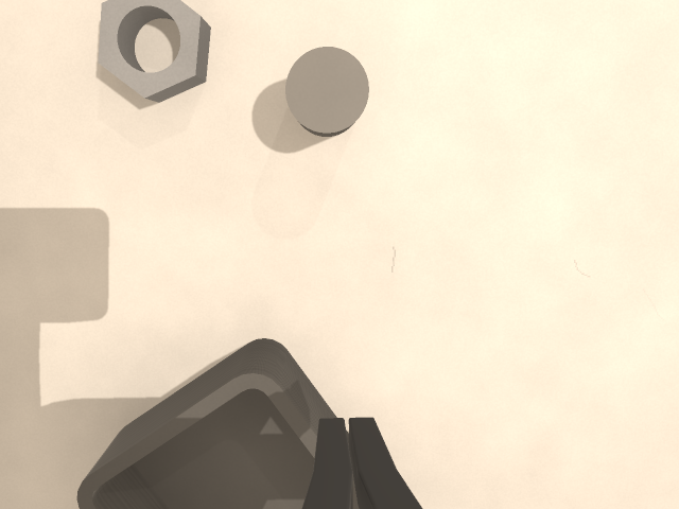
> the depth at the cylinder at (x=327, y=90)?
16.6 cm
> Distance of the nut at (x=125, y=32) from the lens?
18.7 cm
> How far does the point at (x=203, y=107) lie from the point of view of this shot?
20.2 cm
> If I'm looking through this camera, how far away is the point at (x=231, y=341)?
21.7 cm
